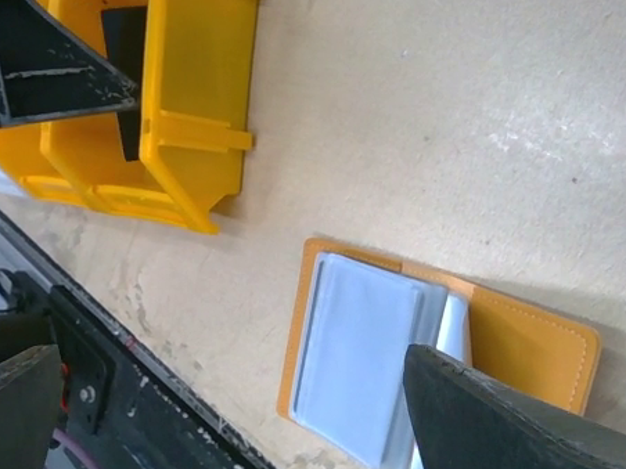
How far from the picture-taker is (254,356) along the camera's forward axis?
364 mm

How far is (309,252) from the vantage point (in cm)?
32.8

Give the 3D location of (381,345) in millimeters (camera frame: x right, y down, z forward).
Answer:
(31, 52, 288)

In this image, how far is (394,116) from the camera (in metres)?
0.301

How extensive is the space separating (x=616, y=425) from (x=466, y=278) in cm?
8.0

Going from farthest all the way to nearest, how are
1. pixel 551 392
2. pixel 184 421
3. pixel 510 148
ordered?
pixel 184 421, pixel 510 148, pixel 551 392

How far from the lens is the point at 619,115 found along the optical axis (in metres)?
0.237

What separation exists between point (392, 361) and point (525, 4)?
0.532 ft

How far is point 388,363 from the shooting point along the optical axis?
0.934 feet

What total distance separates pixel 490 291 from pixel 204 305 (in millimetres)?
201

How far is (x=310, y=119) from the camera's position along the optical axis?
1.099ft

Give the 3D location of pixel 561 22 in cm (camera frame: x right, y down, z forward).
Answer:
(9.6, -8.3, 25.1)

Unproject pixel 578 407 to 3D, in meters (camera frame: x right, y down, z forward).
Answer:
(0.096, 0.064, 0.231)

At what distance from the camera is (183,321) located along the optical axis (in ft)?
1.344

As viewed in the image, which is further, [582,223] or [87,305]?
[87,305]

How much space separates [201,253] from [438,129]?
0.183 metres

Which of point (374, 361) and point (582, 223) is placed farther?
point (374, 361)

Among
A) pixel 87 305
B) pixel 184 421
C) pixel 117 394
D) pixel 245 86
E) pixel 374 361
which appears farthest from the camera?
pixel 87 305

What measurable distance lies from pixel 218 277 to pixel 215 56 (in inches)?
5.39

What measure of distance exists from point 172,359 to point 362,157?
0.207 metres

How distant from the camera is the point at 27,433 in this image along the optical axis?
0.372ft

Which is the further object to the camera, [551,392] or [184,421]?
[184,421]

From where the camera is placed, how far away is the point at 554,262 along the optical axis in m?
0.251
